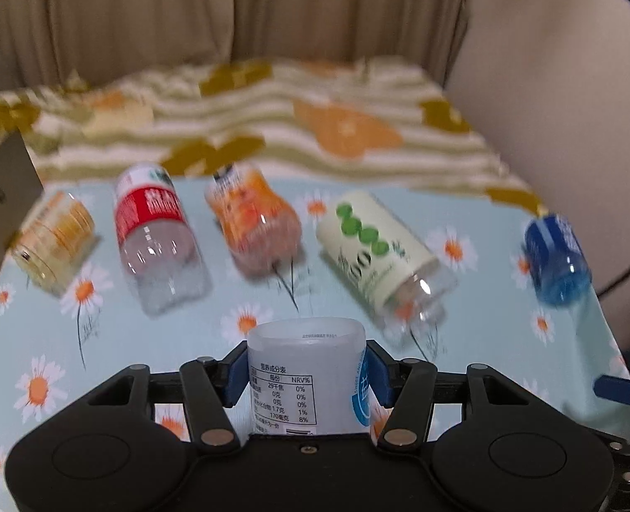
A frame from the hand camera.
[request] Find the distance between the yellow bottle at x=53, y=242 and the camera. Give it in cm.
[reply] 21
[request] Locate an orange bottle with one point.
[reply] x=253, y=221
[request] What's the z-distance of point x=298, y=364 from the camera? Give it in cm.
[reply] 12
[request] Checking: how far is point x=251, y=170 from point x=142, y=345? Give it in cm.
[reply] 18
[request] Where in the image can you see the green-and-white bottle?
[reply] x=377, y=247
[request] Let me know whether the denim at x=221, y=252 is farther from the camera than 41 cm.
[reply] No denim visible.
